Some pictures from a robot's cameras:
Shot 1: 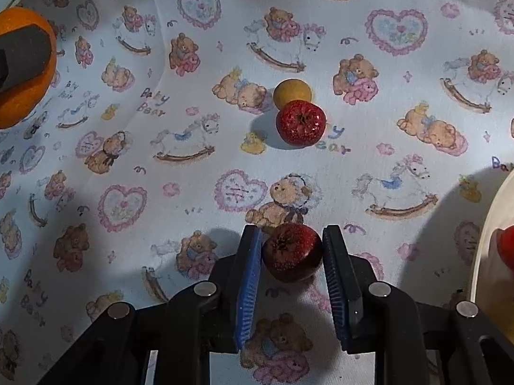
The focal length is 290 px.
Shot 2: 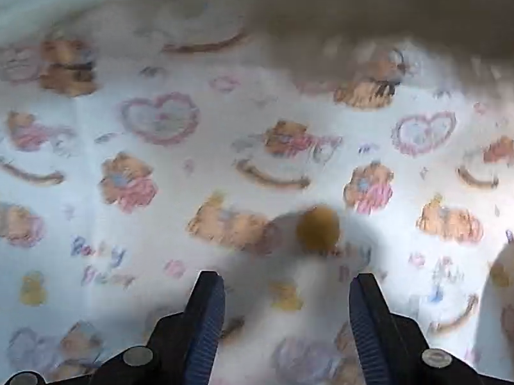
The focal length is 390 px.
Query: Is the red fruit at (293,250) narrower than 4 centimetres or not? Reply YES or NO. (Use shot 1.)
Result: YES
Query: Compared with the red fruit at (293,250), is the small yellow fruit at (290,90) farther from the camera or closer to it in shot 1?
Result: farther
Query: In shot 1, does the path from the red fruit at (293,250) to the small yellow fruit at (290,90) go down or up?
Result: up
